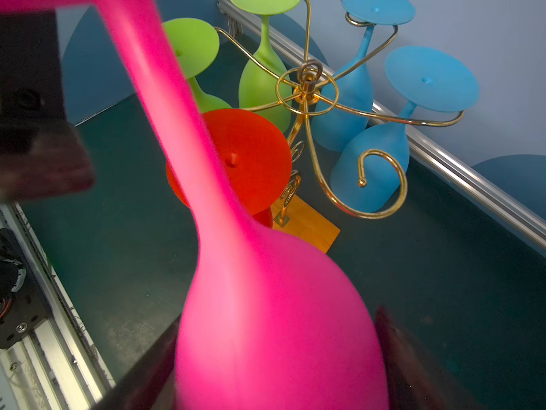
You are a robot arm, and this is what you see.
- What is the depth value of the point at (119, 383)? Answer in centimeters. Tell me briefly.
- In camera coordinates, the point at (119, 383) has a depth of 6.5 centimeters.
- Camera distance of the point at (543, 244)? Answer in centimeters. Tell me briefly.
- The point at (543, 244) lies at roughly 42.6 centimeters from the camera.
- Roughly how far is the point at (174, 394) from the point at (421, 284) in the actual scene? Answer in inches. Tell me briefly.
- The estimated distance from the point at (421, 284) to the point at (174, 394) is 20.0 inches.
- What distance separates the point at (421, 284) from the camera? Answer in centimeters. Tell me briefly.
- The camera sees the point at (421, 284) at a depth of 45.2 centimeters.
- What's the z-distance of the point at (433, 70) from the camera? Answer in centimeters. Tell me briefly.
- The depth of the point at (433, 70) is 18.1 centimeters.
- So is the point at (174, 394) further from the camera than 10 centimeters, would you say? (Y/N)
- N
